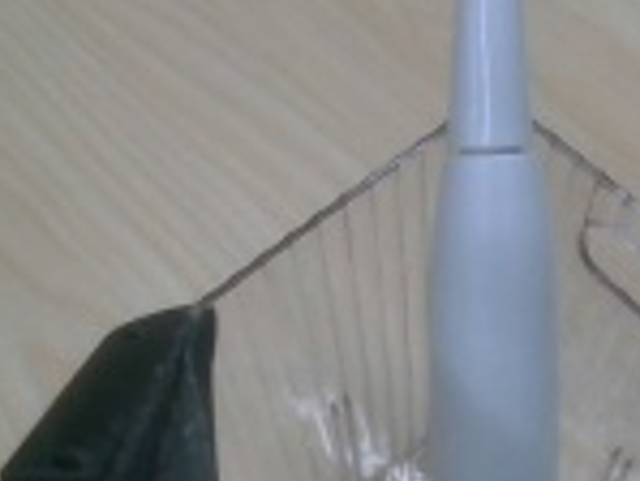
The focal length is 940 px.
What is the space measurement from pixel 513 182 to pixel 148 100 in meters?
0.21

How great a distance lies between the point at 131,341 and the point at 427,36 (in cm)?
28.9

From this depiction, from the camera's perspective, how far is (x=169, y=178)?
325 millimetres

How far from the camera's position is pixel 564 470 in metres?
0.22

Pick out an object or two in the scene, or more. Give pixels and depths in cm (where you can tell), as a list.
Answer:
- white electric toothbrush (491, 440): 16.0 cm
- clear plastic box (324, 328)

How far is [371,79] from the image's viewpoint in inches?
13.69

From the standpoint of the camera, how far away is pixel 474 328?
0.16 meters

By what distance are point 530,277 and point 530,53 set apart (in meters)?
0.21

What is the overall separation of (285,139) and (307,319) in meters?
0.16

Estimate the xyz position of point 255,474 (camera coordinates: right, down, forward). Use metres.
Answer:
(-0.014, 0.053, 0.208)

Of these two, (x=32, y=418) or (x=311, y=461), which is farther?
(x=32, y=418)

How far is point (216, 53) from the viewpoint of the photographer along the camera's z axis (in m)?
0.36

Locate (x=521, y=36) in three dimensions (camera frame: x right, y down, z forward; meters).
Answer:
(0.035, -0.035, 0.163)

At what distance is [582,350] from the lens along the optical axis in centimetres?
18.9

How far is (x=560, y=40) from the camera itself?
35.2cm

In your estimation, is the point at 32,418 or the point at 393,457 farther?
the point at 32,418

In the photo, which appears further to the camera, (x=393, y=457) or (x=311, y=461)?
(x=393, y=457)

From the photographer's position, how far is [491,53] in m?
0.16
